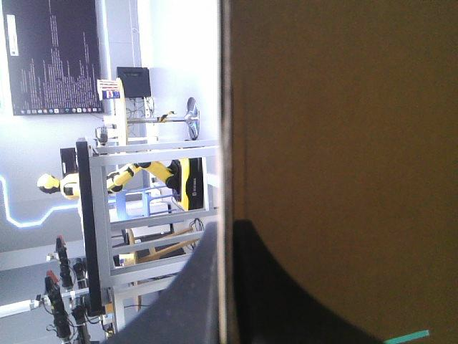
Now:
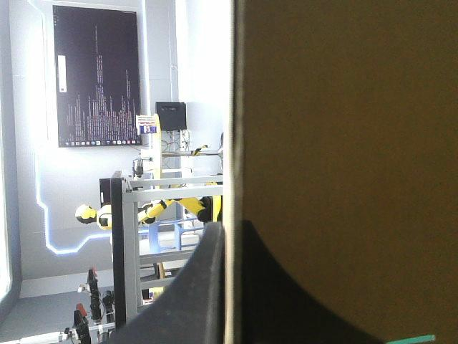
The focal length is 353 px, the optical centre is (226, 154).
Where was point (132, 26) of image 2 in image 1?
out of view
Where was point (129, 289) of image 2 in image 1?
[100, 254]
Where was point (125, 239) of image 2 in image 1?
[94, 204]
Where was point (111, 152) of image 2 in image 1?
[71, 120]
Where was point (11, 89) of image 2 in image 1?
out of view
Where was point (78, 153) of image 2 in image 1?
[35, 122]
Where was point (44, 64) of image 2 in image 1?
out of view
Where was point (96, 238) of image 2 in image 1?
[60, 209]
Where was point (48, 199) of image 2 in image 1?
[5, 171]
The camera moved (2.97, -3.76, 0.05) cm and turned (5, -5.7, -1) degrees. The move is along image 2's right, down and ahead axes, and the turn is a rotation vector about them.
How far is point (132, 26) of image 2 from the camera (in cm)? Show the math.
Same point in image 1: out of view, so can't triangulate
Depth by eye ≈ 579.9 cm
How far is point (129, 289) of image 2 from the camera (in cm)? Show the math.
Same point in image 1: (100, 254)
Lens distortion: small
Without the rotation = (100, 254) rotated by (-5, 5.7, 1) degrees = (133, 283)
Parallax in y = 283 − 289 = -6 px, too small to triangulate
Depth by eye ≈ 212.4 cm
